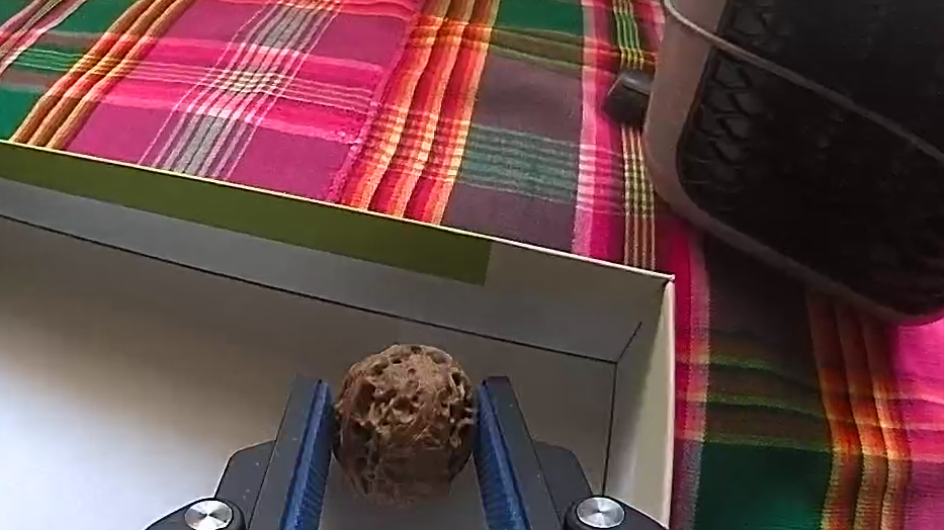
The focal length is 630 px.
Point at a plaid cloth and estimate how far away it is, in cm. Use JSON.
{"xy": [419, 56], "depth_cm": 22.2}
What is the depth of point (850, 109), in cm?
11.1
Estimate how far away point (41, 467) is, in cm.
12.3
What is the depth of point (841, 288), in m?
0.138
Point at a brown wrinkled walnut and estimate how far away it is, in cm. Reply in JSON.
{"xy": [402, 444], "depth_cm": 10.2}
